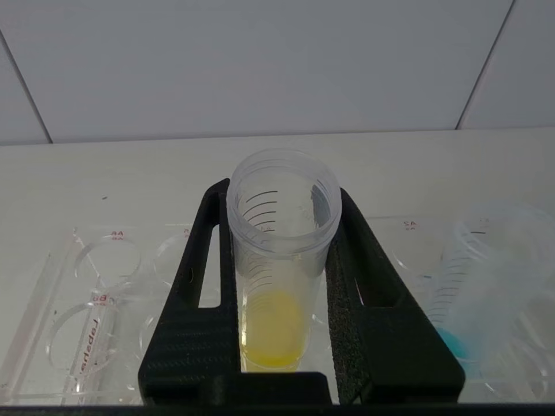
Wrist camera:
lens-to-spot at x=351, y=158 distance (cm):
35
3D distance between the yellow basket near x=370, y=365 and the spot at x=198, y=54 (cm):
not in view
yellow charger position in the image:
can't see any yellow charger
